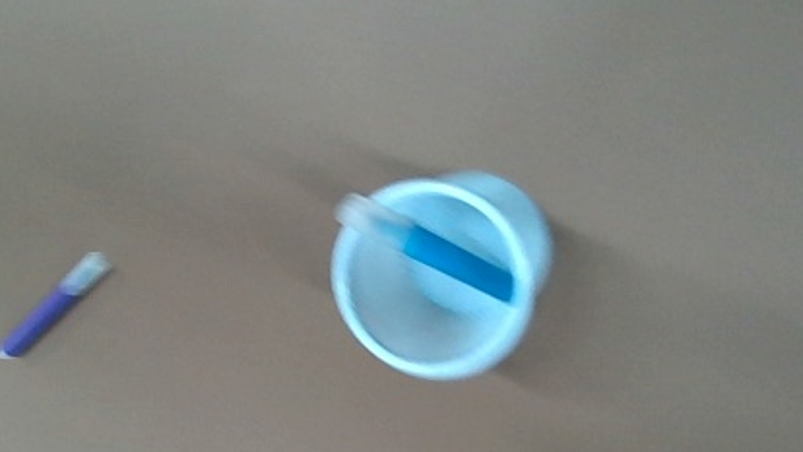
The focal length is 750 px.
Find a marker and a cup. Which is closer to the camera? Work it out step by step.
Marker: pixel (458, 260), depth ≈ 36.4 cm
Cup: pixel (437, 321), depth ≈ 41.4 cm
Depths: 36.4 < 41.4
Closer: marker
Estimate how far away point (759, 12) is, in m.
0.334
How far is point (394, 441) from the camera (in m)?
0.475
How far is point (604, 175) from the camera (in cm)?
38.0
